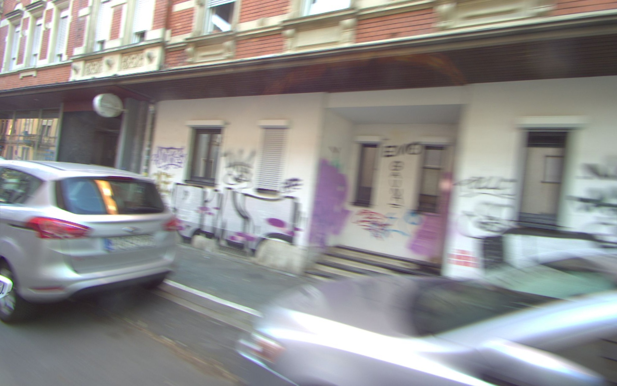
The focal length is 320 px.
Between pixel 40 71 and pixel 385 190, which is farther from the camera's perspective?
pixel 40 71

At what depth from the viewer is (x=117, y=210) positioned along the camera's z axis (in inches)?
132

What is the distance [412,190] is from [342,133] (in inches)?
71.4

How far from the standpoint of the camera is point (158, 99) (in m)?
8.25

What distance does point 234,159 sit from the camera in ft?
23.0

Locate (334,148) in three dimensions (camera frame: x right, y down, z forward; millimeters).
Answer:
(483, -1035, 6384)

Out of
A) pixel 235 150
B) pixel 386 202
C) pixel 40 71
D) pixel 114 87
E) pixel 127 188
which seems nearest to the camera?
pixel 127 188

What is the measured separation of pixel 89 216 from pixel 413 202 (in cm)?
529

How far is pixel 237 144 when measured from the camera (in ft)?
22.9

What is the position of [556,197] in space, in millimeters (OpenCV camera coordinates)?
(3399, -54, 4371)

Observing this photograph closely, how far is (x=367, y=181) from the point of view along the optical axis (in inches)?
425

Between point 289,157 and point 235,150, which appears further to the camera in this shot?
point 235,150

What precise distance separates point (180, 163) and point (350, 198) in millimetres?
4272

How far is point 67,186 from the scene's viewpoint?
126 inches

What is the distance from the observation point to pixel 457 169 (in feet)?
17.2

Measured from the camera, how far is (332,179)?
647 centimetres

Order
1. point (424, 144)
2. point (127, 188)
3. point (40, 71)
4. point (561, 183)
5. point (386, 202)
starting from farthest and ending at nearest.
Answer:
point (40, 71) → point (386, 202) → point (424, 144) → point (561, 183) → point (127, 188)

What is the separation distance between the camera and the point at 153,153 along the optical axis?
8.37 m

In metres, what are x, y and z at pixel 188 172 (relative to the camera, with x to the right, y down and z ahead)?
(-2.98, -0.69, 7.78)

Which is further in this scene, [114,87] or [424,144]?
[114,87]

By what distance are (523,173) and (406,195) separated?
2134mm

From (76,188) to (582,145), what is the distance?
20.0 feet

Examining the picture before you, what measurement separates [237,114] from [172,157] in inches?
88.0
